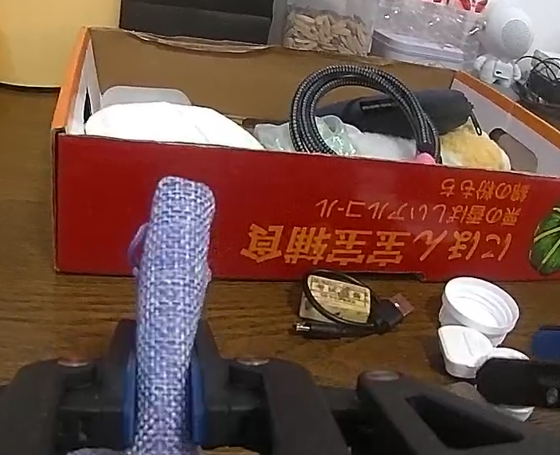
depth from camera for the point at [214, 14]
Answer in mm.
625 mm
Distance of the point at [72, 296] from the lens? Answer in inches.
10.0 in
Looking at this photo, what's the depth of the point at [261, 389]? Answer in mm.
98 mm
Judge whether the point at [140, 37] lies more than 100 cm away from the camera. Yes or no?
no
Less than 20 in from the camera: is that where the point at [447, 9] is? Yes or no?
no
